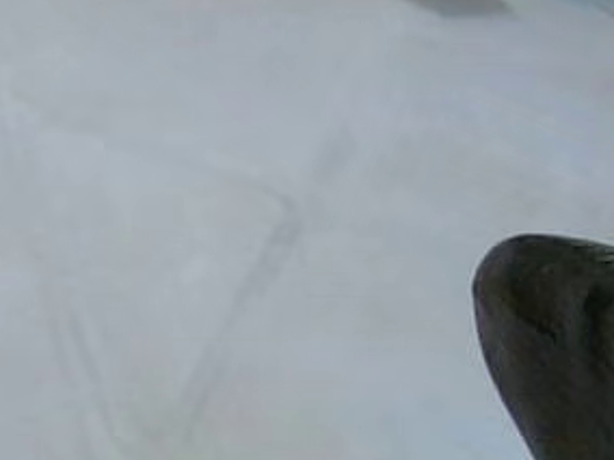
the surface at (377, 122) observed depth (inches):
10.0
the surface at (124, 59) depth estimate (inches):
11.0
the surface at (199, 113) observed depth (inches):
10.0
